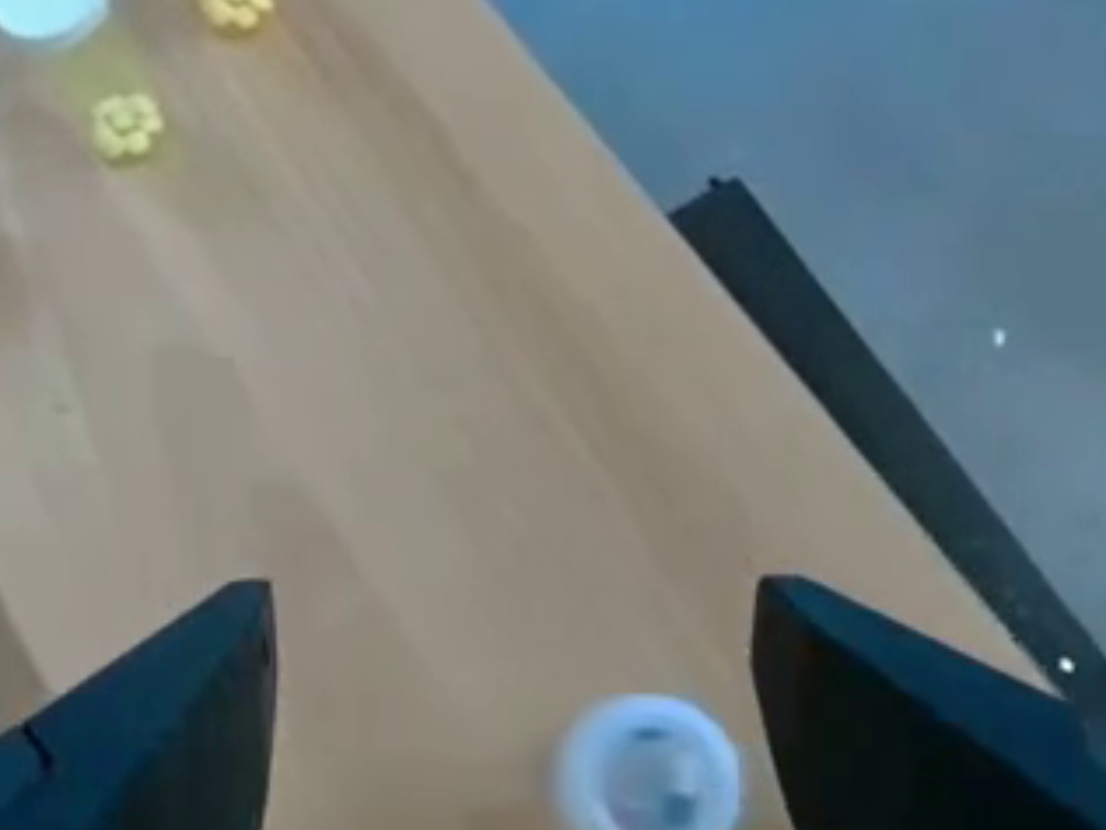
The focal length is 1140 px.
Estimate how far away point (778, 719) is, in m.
0.10
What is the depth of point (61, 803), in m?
0.06
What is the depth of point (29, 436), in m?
0.29
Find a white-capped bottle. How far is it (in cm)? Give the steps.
Pixel: (649, 775)
Edge pixels: (554, 786), (740, 786)
Apparent size = 740 - 554 = 186 px
True size ≈ 3.2 cm
Depth = focal length * true size / apparent size = 1140 * 3.2 / 186 = 19.6 cm
